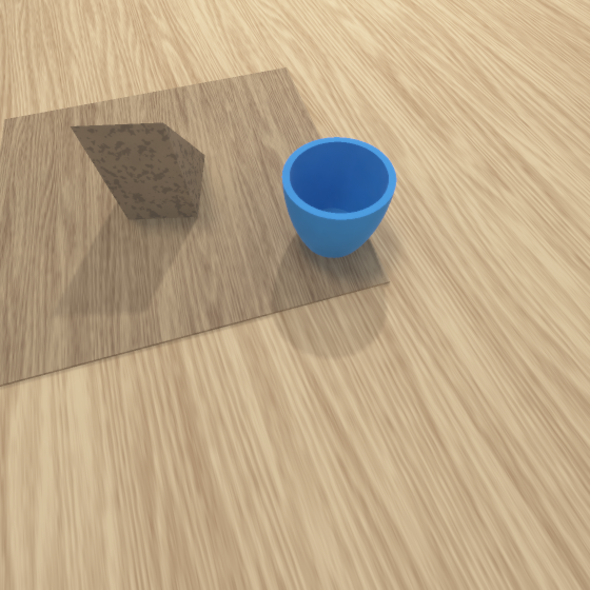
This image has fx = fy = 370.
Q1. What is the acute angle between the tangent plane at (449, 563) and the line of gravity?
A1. 90 deg

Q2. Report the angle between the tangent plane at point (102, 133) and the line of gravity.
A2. 0 deg

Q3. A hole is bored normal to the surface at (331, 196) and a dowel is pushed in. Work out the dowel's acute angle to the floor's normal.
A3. 71 deg

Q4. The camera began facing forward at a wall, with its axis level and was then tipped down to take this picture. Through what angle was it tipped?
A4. 61 deg

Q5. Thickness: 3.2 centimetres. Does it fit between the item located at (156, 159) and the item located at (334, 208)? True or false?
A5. True

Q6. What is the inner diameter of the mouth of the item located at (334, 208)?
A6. 5.9 centimetres

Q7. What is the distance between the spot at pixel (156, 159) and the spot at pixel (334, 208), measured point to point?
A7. 12.5 centimetres

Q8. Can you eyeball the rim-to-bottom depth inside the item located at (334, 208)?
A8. 5.0 centimetres

